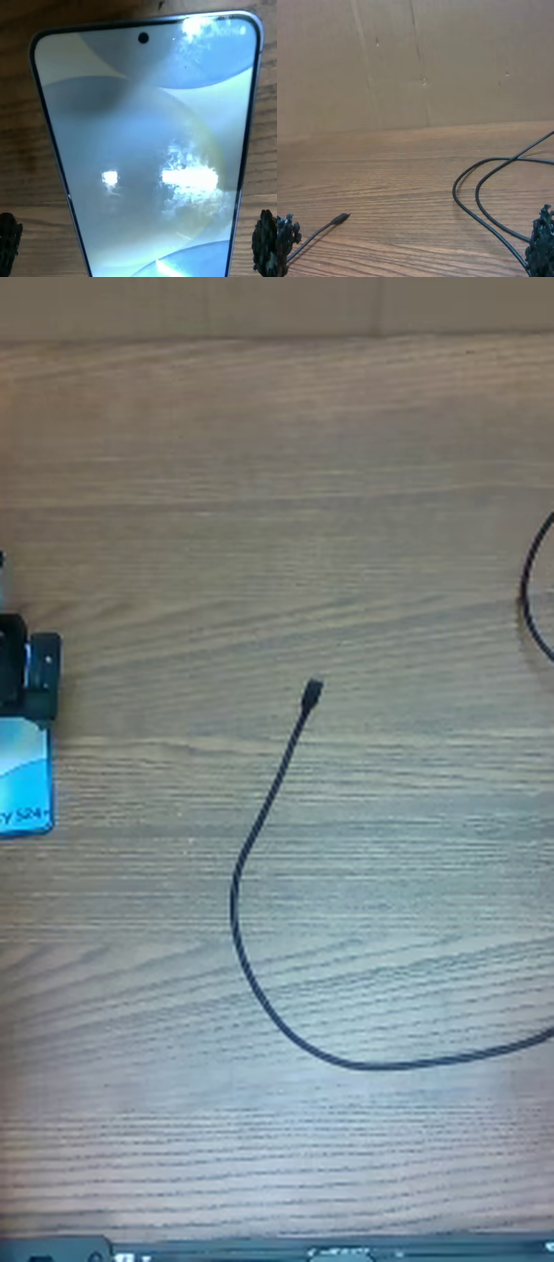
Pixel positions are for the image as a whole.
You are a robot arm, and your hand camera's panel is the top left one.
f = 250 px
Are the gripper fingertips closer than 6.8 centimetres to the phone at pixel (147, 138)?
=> Yes
